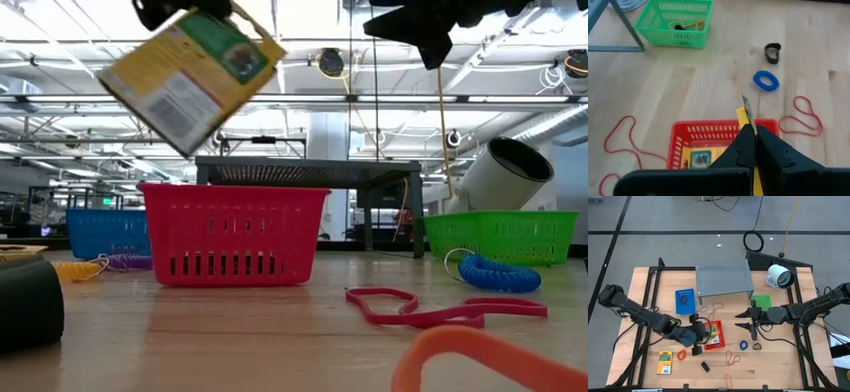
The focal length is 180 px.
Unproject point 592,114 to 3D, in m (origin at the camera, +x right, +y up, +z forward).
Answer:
(-0.236, -0.031, 0.355)

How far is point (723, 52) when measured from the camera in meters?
0.406

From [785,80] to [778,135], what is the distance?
152 mm

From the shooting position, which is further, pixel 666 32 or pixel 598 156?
pixel 666 32

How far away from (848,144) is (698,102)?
0.276 m

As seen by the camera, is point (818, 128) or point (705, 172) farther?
point (818, 128)

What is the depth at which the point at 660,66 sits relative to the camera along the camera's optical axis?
40.1cm

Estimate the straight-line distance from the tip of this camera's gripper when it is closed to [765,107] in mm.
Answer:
227

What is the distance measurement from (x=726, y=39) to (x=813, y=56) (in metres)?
0.203

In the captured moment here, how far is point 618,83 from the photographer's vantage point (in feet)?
1.270

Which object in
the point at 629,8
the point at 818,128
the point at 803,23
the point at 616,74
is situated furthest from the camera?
the point at 629,8

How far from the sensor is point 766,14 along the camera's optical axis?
46.3 cm

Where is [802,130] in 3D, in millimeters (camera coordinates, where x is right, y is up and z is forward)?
(146, -57, 296)

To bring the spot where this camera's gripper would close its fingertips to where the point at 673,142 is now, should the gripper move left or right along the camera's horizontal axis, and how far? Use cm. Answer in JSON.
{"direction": "left", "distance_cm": 8.4}

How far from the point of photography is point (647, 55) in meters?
0.422

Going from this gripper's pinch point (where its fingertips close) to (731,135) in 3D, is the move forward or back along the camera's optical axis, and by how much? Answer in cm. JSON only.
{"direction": "forward", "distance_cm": 17.5}

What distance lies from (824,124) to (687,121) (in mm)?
236

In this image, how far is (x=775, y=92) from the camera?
0.339 meters

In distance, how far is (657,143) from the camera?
0.312 m

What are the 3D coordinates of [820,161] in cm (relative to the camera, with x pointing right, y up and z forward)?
(16.4, -10.3, 26.7)

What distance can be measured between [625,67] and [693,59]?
149 millimetres

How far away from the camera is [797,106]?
1.045 ft

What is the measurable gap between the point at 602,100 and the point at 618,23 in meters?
0.235

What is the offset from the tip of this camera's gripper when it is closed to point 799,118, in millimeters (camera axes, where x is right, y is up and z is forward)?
(125, -17, 199)

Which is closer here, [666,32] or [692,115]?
[692,115]

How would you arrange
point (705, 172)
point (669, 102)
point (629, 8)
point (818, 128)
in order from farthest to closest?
point (629, 8) > point (669, 102) > point (818, 128) > point (705, 172)

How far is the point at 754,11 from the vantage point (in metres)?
0.472
